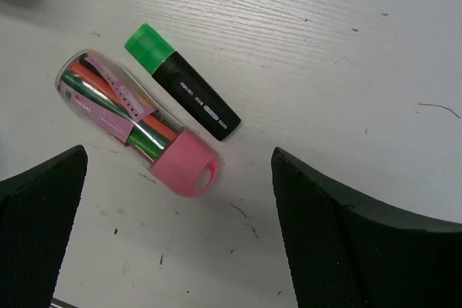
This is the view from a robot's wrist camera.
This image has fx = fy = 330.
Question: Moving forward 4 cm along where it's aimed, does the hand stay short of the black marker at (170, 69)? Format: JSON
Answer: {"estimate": true}

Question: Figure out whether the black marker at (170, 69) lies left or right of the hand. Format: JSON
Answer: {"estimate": "left"}

